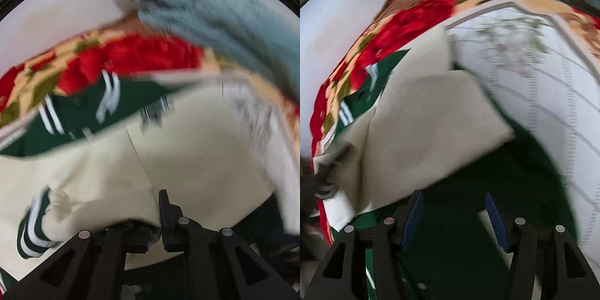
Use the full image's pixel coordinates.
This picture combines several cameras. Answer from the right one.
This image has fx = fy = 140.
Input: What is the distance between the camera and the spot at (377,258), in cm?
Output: 4.0
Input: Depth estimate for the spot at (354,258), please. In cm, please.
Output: 3.8
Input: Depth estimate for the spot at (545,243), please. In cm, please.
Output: 5.0
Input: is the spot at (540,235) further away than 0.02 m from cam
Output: Yes
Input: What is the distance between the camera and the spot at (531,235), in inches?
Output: 2.0
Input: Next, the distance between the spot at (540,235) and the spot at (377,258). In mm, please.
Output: 81
